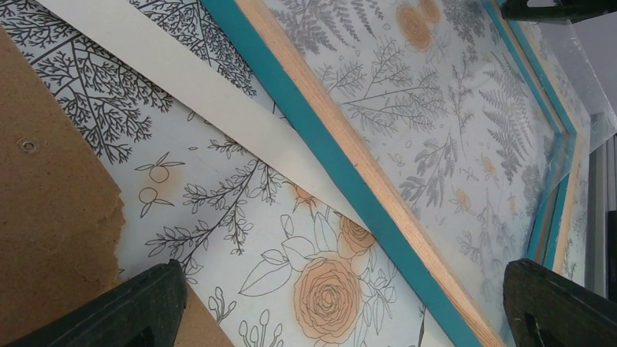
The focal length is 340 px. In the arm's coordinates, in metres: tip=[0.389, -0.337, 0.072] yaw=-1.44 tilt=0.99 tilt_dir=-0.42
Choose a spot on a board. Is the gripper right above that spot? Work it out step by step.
Board: pixel (48, 206)
Where the gripper would land: (250, 281)
Gap right in the picture ≈ -0.071 m
Gap up in the picture ≈ 0.021 m
Picture right, in the arm's axes = (cos(yaw), sin(yaw)) = (cos(-1.44), sin(-1.44)) = (0.130, -0.991)
Picture up, in the arm's axes = (-sin(yaw), cos(yaw)) = (0.991, 0.130)
Move = gap right × picture right + gap up × picture up = -0.071 × (0.130, -0.991) + 0.021 × (0.991, 0.130) = (0.012, 0.073) m
New position = tip + move = (0.389, -0.337) + (0.012, 0.073) = (0.401, -0.264) m
Distance to move = √(0.012² + 0.073²) = 0.074 m
Lined up (within 0.02 m)? 0.074 ≥ 0.02, so no
